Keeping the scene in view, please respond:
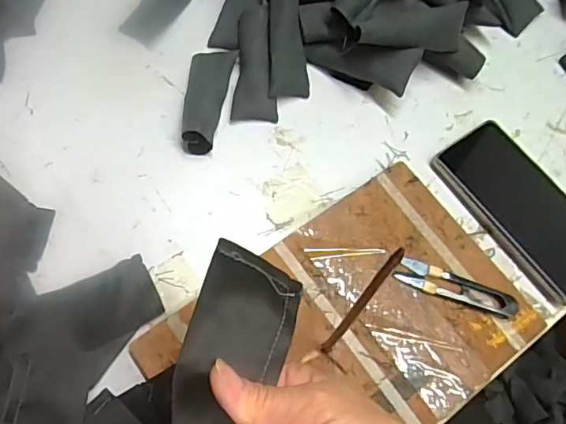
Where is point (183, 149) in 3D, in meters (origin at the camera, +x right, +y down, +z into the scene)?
(-0.088, -0.055, 0.461)

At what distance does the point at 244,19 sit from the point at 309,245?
0.737ft

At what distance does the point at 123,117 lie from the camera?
471 mm

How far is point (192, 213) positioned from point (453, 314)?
8.88 inches

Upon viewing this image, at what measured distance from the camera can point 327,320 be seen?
405 mm

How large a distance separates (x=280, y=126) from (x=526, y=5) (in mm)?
279

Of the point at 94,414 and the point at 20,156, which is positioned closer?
the point at 94,414

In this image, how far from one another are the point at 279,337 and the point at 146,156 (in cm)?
25.0

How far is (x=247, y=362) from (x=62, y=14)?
42.0 centimetres

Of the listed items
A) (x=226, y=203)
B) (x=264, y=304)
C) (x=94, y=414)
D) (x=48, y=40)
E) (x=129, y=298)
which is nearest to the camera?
(x=264, y=304)

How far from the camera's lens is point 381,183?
0.450m

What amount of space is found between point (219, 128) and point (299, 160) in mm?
78

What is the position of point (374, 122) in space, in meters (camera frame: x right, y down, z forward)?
(0.085, -0.083, 0.486)

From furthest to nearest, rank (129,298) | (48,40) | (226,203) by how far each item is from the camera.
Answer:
(48,40) > (226,203) > (129,298)

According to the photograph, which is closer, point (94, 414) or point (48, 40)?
point (94, 414)

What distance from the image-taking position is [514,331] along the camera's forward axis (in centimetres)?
41.0

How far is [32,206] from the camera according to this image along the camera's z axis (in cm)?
42.4

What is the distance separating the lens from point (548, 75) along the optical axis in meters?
0.516

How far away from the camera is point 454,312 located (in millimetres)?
412

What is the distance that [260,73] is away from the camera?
18.54 inches

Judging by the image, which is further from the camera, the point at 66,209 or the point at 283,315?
the point at 66,209

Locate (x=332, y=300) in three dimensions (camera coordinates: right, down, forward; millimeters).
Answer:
(38, 69, 410)

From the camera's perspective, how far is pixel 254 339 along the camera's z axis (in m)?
0.260
